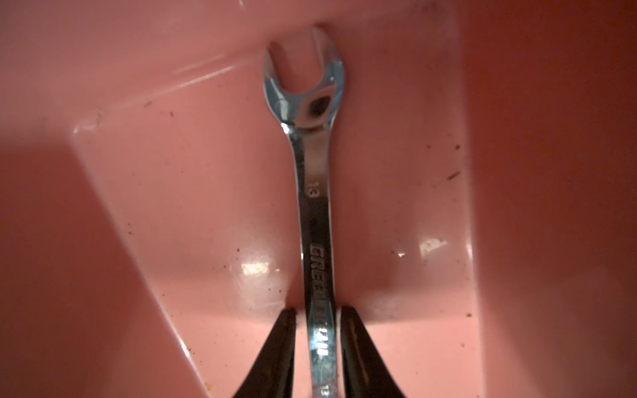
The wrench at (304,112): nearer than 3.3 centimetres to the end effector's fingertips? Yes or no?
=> no
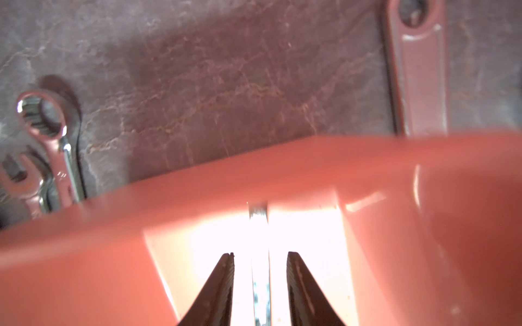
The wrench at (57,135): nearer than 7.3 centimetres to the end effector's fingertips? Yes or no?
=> no
